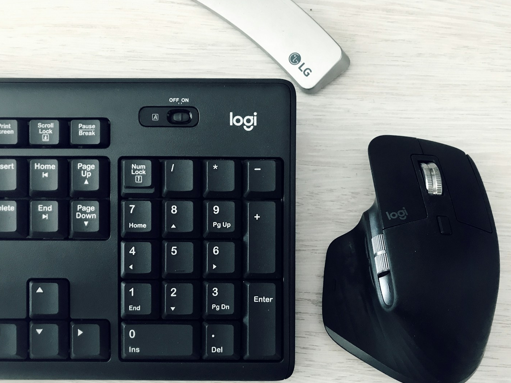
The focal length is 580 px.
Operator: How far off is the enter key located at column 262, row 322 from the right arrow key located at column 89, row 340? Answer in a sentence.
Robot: A string stretched from the right arrow key located at column 89, row 340 to the enter key located at column 262, row 322 would measure 8 cm.
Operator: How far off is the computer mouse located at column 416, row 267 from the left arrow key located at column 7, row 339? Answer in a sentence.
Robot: A string stretched from the left arrow key located at column 7, row 339 to the computer mouse located at column 416, row 267 would measure 19 cm.
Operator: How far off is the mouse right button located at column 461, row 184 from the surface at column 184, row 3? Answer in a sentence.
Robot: A string stretched from the surface at column 184, row 3 to the mouse right button located at column 461, row 184 would measure 17 cm.
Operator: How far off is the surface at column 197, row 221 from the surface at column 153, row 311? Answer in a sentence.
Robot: A string stretched from the surface at column 153, row 311 to the surface at column 197, row 221 would measure 5 cm.
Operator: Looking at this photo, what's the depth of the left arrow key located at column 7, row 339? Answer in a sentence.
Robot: The z-distance from the camera to the left arrow key located at column 7, row 339 is 27 cm.
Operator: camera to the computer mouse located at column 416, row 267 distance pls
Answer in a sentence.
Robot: Looking through the camera, the computer mouse located at column 416, row 267 is about 26 cm away.
